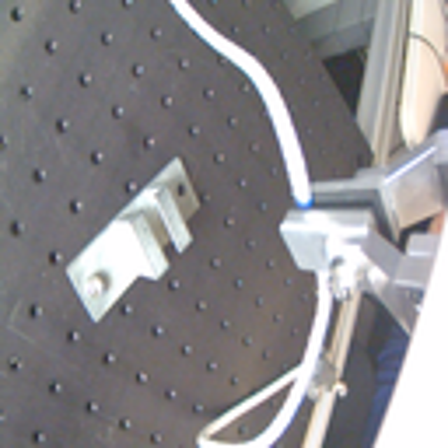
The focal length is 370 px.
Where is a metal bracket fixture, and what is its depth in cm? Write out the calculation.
Location: (131, 246)
Edge pixels: (81, 303), (190, 194)
Apparent size = sqrt((190 - 81)**2 + (303 - 194)**2) = 154 px
Real size ~ 8.7 cm
Depth = focal length * real size / apparent size = 370 * 8.7 / 154 = 20.9 cm
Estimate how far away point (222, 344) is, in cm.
26.3
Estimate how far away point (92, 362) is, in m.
0.20
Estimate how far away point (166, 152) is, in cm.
23.4
